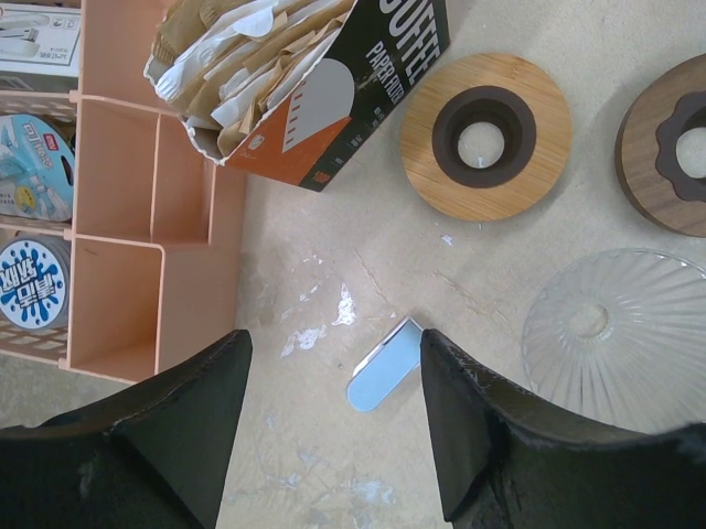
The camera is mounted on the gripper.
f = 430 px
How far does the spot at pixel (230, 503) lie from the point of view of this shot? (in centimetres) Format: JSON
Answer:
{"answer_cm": 34.5}
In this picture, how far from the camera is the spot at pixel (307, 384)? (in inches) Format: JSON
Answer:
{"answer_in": 12.7}
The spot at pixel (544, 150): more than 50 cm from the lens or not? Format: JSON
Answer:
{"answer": false}
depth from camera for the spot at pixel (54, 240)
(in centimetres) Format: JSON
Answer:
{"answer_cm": 27.7}
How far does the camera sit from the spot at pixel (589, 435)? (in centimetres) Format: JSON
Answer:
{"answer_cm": 6.4}
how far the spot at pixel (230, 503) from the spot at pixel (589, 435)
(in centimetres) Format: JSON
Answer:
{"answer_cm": 35.5}
